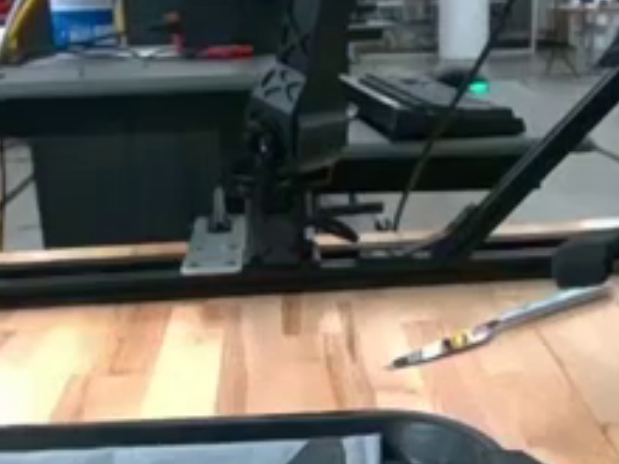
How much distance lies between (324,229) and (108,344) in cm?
23.0

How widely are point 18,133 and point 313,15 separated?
483 millimetres

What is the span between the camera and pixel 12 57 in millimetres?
1203

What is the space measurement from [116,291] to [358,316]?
0.650 feet

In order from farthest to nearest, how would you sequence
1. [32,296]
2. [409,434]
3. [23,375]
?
[32,296] → [23,375] → [409,434]

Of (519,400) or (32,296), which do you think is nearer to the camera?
(519,400)

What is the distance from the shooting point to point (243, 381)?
57.5 cm

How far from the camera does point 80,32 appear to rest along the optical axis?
1.307 meters

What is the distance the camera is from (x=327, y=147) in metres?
0.737

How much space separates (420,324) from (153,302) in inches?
8.50

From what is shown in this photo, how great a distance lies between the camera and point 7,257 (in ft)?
2.648

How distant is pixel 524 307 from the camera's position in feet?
2.164

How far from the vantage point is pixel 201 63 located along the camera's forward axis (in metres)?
1.085

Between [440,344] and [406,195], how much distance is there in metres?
0.306

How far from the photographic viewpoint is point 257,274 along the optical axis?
0.734 metres

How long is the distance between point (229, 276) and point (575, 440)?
0.334m

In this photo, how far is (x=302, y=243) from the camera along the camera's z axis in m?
0.750

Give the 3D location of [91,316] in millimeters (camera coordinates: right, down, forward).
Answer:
(-165, 65, 693)

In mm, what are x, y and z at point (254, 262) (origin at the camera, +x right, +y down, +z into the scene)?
(-45, 26, 751)

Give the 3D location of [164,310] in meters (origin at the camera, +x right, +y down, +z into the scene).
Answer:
(-0.111, 0.061, 0.701)

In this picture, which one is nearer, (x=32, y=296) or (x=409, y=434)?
(x=409, y=434)

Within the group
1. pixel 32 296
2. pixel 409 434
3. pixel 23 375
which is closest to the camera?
pixel 409 434
